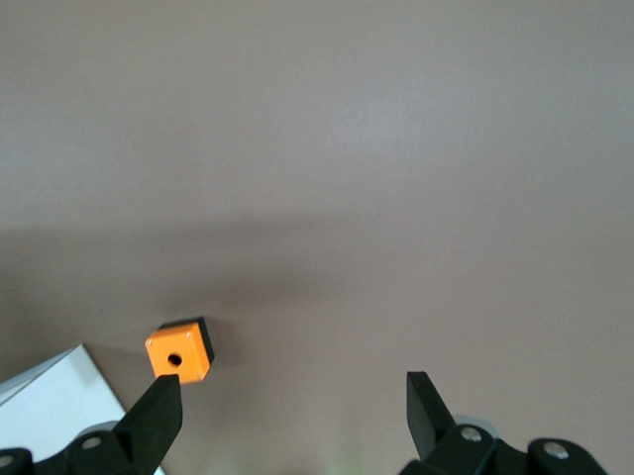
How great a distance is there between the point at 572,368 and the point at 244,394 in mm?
553

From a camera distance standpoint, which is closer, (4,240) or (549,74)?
(549,74)

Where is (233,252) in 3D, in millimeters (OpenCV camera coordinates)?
(-134, 22, 600)

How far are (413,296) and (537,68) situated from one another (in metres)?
0.378

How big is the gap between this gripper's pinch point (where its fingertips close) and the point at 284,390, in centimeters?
52.5

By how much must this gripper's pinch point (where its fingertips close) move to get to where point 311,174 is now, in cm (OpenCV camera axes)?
(-0.1, -15.6, 41.1)

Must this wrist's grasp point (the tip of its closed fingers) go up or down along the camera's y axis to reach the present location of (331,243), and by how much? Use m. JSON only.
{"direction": "up", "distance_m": 0.052}

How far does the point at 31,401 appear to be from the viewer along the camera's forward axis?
1.637 feet

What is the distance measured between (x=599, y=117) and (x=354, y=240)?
40.1cm

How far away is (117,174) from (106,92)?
0.118 m

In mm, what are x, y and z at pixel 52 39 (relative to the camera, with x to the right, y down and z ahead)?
(-378, -284, 539)

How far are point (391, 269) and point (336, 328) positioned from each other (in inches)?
5.17

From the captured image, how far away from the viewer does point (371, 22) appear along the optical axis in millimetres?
530

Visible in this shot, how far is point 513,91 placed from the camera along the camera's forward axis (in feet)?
1.797

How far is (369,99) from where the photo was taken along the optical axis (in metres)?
0.552

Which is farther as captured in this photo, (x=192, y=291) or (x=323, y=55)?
(x=192, y=291)

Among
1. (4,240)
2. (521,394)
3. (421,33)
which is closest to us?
(421,33)

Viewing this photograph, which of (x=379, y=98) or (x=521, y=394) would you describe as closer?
(x=379, y=98)

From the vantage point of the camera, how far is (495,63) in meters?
0.540

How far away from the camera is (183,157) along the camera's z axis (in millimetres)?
571

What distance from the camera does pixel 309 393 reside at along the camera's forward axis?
0.649 metres

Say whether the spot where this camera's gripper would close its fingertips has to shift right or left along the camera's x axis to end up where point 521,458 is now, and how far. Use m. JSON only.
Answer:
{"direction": "right", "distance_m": 0.065}

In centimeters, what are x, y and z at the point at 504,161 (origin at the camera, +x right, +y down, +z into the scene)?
(27.6, -11.5, 56.8)

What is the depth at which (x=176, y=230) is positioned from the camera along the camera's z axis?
594 mm

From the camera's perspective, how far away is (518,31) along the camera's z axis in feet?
1.743

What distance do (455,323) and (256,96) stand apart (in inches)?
18.46

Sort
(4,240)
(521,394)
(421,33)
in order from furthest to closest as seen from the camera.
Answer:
(521,394) > (4,240) > (421,33)
